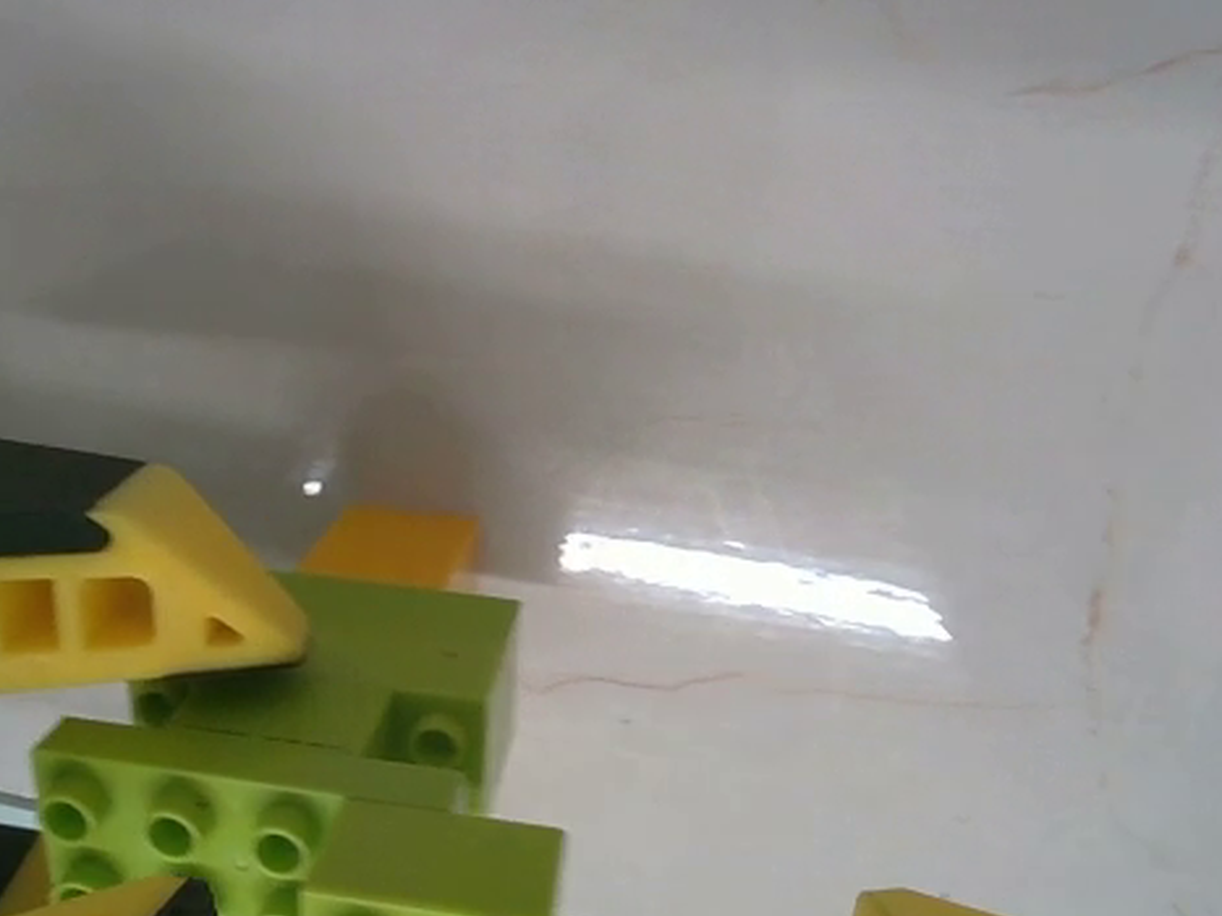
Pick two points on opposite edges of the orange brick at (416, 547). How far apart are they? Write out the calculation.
True span ≈ 3.4 cm
Opposite edges: (321, 537), (477, 554)
Apparent span = √((477 - 321)² + (554 - 537)²) = 157 px
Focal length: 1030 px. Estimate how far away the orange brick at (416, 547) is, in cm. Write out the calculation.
Distance from the camera = focal length · true span / apparent span = 1030 · 3.4 / 157 = 22.3 cm
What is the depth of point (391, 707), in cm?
16.5
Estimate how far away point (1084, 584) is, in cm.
22.3
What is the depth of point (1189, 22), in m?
0.179
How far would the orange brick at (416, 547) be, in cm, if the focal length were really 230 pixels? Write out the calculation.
Distance from the camera = focal length · true span / apparent span = 230 · 3.4 / 157 = 5.0 cm
